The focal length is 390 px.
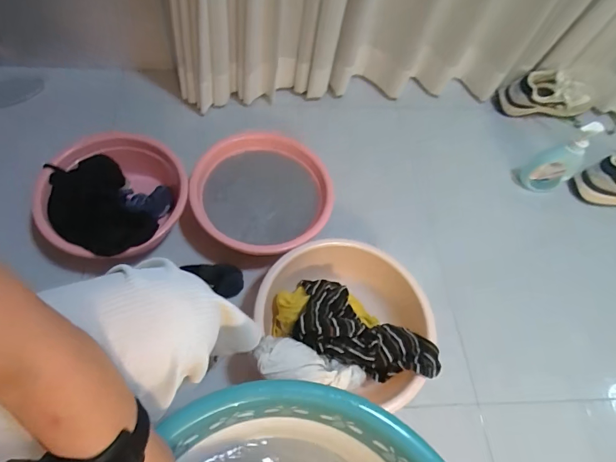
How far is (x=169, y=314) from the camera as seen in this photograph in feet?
1.11

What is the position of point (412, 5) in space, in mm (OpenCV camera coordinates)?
(285, -631, 1121)

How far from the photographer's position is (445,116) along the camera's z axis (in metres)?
1.22

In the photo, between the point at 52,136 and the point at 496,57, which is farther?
the point at 496,57

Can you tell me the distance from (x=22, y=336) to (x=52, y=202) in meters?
0.66

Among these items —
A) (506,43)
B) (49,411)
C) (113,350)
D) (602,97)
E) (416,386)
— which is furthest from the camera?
(602,97)

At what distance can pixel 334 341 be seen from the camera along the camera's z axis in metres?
0.72

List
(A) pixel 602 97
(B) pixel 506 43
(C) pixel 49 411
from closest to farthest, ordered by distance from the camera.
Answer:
1. (C) pixel 49 411
2. (B) pixel 506 43
3. (A) pixel 602 97

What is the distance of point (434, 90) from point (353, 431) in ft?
3.55

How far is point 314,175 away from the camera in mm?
874

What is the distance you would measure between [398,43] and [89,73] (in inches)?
34.46

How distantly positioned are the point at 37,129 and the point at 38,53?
212mm

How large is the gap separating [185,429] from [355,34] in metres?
1.03

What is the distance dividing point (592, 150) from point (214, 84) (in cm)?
117.2

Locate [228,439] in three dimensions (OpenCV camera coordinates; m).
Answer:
(-0.090, 0.233, 0.427)

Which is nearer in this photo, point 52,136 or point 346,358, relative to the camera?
point 346,358

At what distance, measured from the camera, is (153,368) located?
1.076 feet

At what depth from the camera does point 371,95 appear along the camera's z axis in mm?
1152

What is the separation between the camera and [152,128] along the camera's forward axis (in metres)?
1.06

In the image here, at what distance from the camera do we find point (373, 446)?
15.99 inches

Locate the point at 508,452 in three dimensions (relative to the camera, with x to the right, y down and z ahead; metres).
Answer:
(0.755, 0.842, 1.564)

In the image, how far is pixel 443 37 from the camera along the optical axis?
1.17 meters
